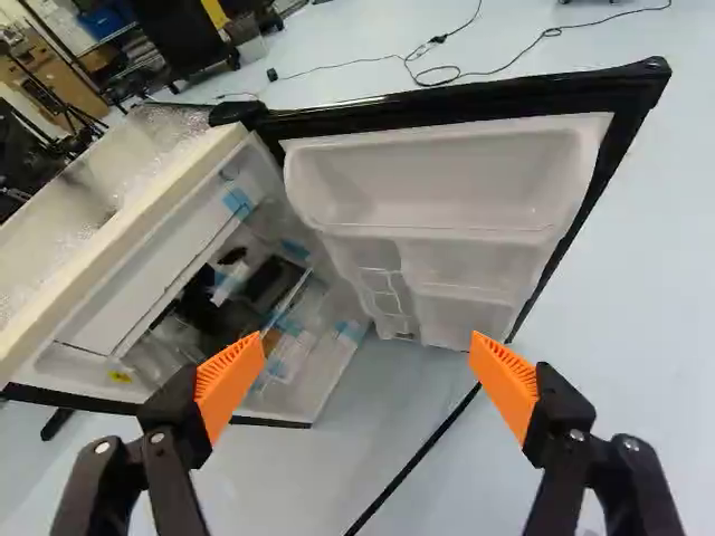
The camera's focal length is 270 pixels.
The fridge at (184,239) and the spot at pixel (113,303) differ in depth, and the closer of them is the spot at pixel (113,303).
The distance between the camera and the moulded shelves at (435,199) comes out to 41 cm.
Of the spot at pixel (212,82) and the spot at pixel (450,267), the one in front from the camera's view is the spot at pixel (450,267).
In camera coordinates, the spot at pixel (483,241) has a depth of 39 cm.
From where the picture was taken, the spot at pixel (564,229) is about 32 cm away.
